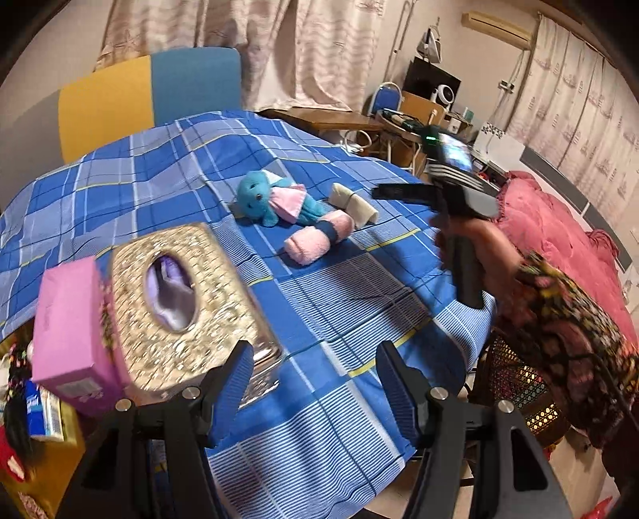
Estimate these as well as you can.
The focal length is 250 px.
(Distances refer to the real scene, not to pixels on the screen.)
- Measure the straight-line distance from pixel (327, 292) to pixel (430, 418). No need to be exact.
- That's roughly 27 centimeters.
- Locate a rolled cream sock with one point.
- (356, 204)
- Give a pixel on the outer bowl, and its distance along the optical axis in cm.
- I don't see any outer bowl in this image.
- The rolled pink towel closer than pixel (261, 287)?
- No.
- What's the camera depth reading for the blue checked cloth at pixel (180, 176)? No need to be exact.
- About 50 centimeters from the camera.
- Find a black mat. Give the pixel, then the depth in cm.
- I can't spot any black mat.
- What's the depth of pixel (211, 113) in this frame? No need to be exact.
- Estimated at 69 centimeters.
